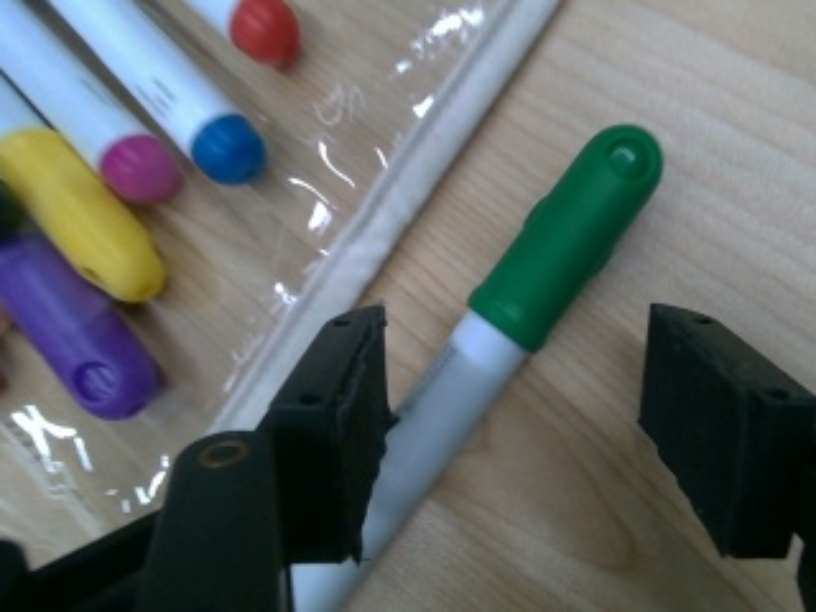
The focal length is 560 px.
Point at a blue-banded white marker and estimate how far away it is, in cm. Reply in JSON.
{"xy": [184, 103], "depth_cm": 11.5}
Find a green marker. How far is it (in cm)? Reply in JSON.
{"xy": [580, 220], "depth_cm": 10.3}
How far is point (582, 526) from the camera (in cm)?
11.0
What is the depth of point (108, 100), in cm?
12.5
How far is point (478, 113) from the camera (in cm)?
11.9
